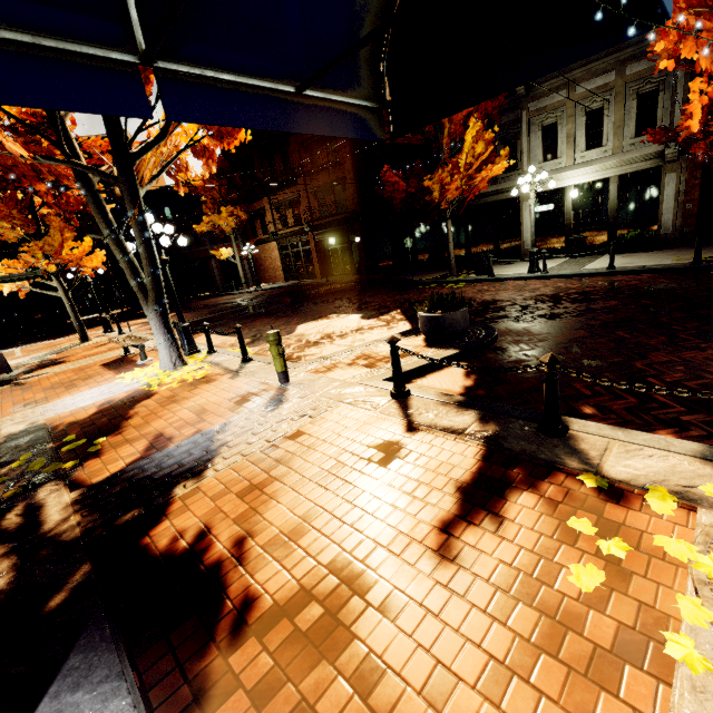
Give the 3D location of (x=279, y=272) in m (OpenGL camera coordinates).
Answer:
(-6.89, 7.48, -31.70)

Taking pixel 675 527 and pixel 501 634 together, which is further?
pixel 675 527

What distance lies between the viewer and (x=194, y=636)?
225 cm

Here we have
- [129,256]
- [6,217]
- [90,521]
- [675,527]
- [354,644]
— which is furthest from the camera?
[6,217]

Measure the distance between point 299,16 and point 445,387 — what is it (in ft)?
14.6

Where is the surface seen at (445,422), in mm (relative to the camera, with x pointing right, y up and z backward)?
(1034, -774, -4160)

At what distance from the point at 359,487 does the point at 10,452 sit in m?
5.73

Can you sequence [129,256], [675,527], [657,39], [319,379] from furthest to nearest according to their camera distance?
1. [657,39]
2. [129,256]
3. [319,379]
4. [675,527]

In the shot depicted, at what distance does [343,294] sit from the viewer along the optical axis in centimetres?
1789

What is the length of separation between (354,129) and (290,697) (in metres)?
3.83

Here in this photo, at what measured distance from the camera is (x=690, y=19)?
2.32 metres

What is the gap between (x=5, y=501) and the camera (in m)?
4.12

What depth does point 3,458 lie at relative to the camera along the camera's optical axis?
5.30 metres

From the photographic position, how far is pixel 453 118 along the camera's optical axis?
12.9 metres

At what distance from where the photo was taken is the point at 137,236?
7641 millimetres

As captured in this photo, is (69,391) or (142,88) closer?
(142,88)

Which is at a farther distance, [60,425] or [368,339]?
[368,339]

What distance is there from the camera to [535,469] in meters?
3.18

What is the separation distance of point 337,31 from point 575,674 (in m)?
4.25

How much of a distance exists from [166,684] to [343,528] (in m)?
1.39

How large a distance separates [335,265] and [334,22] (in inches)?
1009

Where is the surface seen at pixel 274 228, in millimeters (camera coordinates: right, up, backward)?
(-6862, 10690, -29875)

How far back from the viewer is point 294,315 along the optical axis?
559 inches
